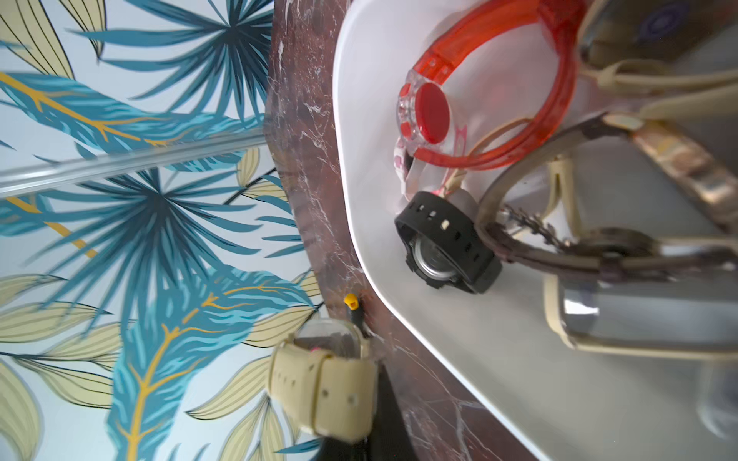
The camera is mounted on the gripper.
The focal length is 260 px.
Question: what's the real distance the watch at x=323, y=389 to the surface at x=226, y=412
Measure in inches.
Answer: I'd say 27.1 inches.

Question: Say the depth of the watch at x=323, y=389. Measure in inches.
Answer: About 2.5 inches.

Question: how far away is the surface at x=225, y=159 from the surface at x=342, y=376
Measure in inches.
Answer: Looks like 29.0 inches.

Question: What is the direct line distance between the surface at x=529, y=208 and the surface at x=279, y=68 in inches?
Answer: Best guess: 16.4 inches.

